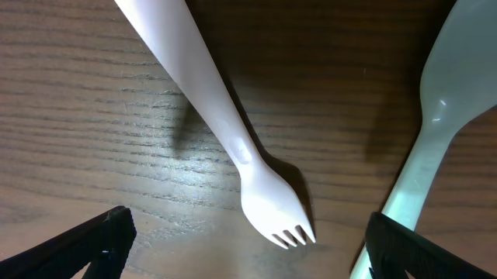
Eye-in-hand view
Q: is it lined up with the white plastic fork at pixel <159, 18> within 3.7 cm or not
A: No.
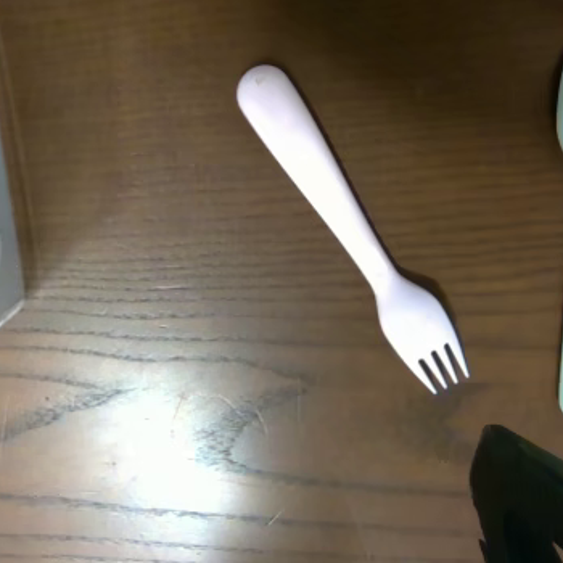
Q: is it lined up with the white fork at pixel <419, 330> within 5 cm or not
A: No.
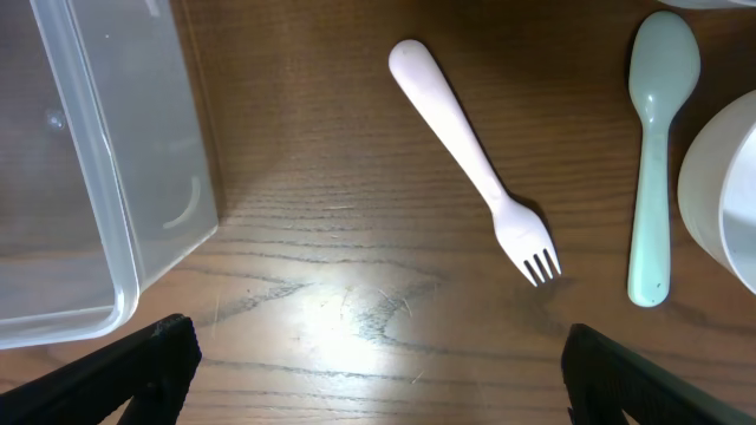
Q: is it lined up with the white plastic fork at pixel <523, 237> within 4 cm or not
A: No.
